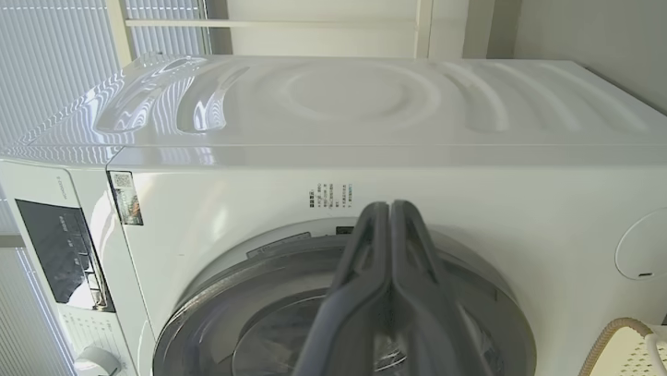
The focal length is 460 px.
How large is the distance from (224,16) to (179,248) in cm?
79.1

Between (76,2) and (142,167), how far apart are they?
3.204 feet

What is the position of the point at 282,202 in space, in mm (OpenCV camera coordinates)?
(-50, 13, 458)

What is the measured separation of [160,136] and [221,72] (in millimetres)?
164

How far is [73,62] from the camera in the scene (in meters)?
1.23

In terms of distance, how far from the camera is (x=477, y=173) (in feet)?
1.41

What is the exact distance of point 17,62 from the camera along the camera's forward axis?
123.3 cm

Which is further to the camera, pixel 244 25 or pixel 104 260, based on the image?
pixel 244 25

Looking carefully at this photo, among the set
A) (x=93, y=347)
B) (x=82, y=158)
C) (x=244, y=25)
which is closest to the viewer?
(x=82, y=158)

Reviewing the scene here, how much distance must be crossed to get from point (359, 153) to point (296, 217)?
3.63 inches

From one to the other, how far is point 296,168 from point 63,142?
0.785ft

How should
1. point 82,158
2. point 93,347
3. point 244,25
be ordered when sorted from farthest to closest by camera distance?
point 244,25, point 93,347, point 82,158

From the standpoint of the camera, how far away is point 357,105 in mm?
493

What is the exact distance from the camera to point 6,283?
1.65 m

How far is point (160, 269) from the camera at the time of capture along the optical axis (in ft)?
1.66

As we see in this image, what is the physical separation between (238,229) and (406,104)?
0.730 feet

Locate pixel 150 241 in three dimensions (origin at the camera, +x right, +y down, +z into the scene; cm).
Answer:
(-18.5, 5.2, 48.2)

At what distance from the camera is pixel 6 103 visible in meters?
1.29

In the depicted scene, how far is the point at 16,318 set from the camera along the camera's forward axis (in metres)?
1.74

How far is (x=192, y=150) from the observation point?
44.9cm

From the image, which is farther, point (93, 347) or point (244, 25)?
point (244, 25)

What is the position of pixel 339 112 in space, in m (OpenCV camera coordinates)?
(0.005, -0.082, 0.483)
